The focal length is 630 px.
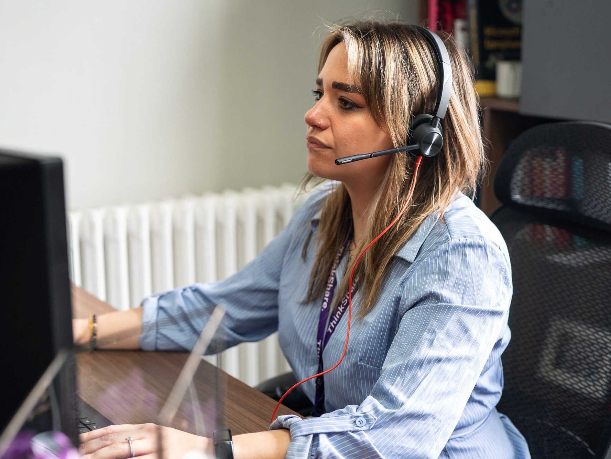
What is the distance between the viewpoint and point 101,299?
180 centimetres

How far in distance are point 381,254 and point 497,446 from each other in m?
0.36

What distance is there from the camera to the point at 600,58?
154 cm

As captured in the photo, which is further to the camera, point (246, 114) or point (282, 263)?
point (246, 114)

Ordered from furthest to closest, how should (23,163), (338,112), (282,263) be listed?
1. (282,263)
2. (338,112)
3. (23,163)

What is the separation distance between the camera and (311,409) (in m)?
1.17

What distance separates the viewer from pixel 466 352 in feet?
2.75

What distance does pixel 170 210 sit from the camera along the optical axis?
182cm

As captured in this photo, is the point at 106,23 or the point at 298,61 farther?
the point at 298,61

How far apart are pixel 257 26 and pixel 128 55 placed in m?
0.44

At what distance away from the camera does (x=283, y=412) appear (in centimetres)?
95

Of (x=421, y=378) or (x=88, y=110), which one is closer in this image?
(x=421, y=378)

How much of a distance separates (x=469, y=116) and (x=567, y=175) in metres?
0.21

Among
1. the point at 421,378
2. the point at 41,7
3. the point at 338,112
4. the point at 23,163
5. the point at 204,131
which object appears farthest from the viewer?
the point at 204,131

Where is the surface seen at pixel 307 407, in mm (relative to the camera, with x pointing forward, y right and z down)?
(1176, 3, 332)

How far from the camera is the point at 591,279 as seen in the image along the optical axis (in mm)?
1055

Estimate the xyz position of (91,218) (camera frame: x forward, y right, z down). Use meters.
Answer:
(1.71, -0.58, -0.03)

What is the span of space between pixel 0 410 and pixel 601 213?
93cm

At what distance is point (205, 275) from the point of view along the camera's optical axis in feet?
6.26

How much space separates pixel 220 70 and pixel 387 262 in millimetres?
1178

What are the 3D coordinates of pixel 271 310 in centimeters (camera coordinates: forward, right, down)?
(127, -7, 16)

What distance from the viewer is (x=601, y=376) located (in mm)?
1017

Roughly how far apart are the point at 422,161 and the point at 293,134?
1143 millimetres
